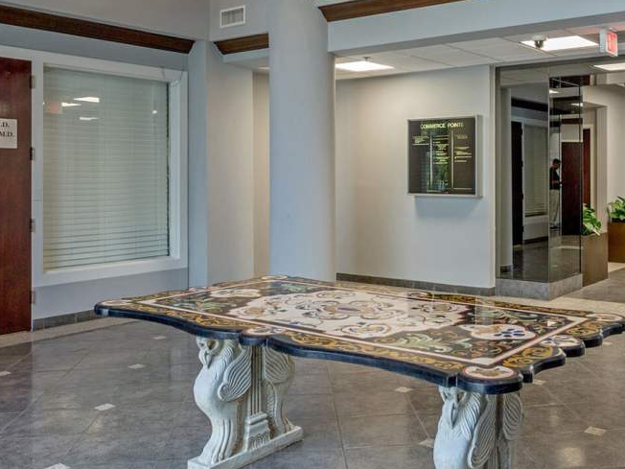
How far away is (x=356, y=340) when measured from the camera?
2.83m

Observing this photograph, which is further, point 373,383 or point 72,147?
point 72,147

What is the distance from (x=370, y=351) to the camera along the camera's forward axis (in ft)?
8.68

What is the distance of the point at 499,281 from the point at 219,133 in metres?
3.72

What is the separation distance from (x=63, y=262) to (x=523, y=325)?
18.3 ft

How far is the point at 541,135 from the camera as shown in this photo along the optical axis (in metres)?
7.79

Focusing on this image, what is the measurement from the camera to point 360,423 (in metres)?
4.23

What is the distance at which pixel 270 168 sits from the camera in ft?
21.2

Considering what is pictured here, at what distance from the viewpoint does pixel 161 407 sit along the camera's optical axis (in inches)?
186

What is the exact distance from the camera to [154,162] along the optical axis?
26.1 feet

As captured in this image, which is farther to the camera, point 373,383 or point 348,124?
point 348,124

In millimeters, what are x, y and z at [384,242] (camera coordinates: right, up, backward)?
(959, -90, -8710)

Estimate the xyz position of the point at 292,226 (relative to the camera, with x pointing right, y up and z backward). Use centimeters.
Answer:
(-15, 9, -645)

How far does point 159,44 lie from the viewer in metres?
7.59

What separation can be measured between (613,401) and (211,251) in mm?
4918

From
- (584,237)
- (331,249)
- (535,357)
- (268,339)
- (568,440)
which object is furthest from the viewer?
(584,237)

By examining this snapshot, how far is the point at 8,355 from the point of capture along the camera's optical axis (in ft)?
20.6

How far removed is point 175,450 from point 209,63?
194 inches

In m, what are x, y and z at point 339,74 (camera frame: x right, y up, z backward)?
(0.36, 2.07, -8.56)

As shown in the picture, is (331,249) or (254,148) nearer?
(331,249)

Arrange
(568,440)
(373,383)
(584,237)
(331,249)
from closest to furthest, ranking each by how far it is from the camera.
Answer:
(568,440)
(373,383)
(331,249)
(584,237)

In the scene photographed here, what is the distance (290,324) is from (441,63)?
5190 millimetres

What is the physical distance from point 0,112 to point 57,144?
24.6 inches
